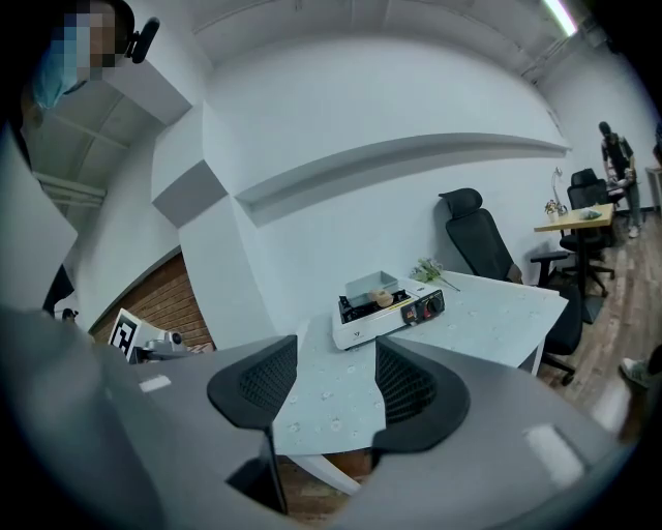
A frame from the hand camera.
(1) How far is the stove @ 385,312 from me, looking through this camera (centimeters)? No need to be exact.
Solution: From the lens, the stove @ 385,312 is about 40cm away.
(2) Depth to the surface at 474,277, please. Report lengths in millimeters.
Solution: In camera coordinates, the surface at 474,277 has a depth of 493mm.
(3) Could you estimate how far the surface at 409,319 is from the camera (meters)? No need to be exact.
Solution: The distance between the lens and the surface at 409,319 is 0.39m.
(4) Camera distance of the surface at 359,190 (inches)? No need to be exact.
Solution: Measured from the camera, the surface at 359,190 is 31in away.
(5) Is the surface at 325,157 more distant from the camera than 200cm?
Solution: No
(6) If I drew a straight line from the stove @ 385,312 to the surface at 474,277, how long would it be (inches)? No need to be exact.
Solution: The actual distance between the stove @ 385,312 and the surface at 474,277 is close to 17in.
